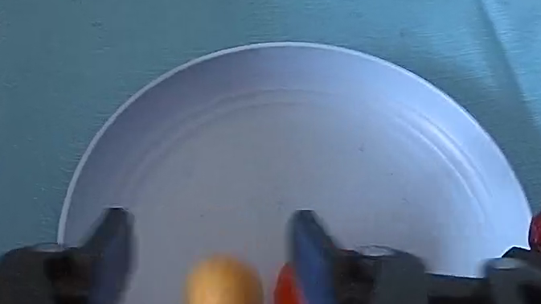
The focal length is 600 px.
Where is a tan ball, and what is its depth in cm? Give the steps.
Pixel: (224, 290)
Opposite edges: (185, 297), (262, 297)
Span in pixels = 262 - 185 = 77 px
True span: about 2.8 cm
Depth = focal length * true span / span in pixels = 600 * 2.8 / 77 = 21.8 cm
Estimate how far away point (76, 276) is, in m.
0.095
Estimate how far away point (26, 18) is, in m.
0.317
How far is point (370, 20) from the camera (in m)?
0.336
